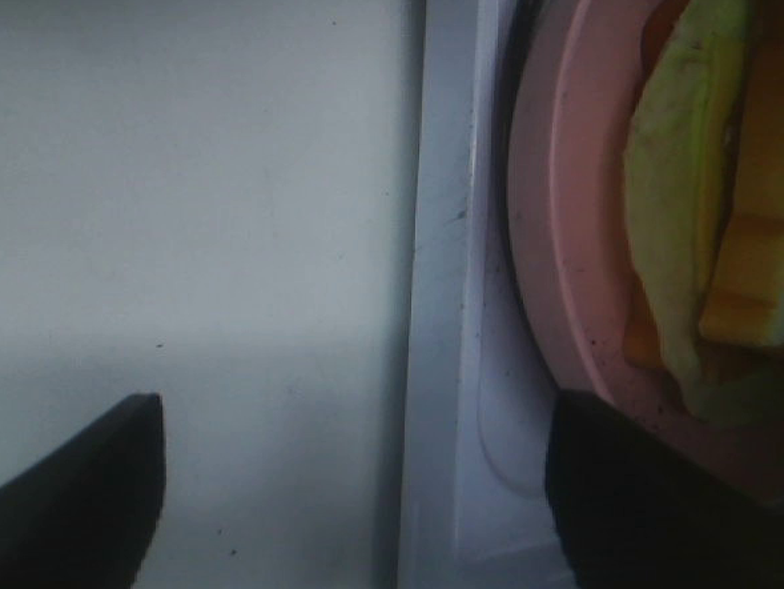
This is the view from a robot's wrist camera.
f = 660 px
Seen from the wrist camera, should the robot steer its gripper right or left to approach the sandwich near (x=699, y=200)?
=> right
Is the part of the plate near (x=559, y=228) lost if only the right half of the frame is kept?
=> no
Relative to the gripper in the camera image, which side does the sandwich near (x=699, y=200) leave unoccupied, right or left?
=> left
